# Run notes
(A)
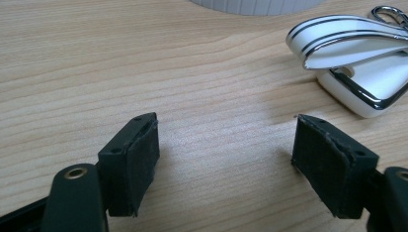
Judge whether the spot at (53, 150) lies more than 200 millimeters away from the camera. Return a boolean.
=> false
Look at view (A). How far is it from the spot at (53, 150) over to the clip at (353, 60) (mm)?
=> 160 millimeters
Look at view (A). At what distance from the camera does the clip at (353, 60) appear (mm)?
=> 111 millimeters
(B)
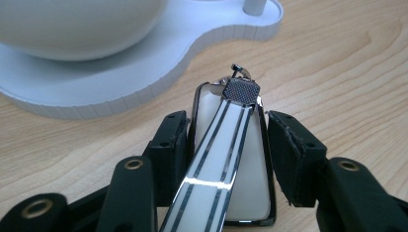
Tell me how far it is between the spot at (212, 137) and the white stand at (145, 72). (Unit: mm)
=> 97 millimeters
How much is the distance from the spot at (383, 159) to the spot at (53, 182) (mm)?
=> 214 millimeters
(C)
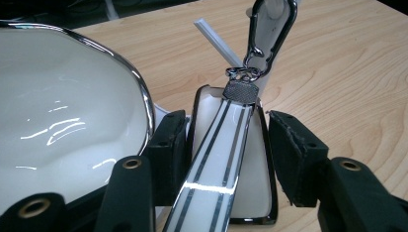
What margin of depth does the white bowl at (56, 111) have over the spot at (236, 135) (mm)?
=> 86 millimeters
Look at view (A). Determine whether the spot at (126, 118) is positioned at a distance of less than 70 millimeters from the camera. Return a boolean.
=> false
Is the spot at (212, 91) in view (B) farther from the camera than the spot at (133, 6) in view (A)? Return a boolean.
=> false
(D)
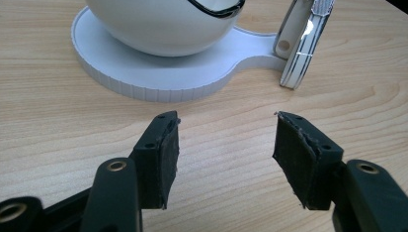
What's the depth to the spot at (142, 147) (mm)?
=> 73 millimeters
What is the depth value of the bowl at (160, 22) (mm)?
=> 145 millimeters
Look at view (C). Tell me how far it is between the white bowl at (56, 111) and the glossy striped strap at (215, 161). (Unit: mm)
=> 155 millimeters
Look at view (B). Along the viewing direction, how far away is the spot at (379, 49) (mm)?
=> 205 millimeters
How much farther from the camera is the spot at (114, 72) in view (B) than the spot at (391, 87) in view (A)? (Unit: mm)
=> 46 millimeters
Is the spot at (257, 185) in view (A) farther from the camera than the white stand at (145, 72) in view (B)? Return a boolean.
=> false
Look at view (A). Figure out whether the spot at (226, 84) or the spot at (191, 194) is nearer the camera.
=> the spot at (191, 194)
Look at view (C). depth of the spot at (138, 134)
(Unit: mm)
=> 178 millimeters
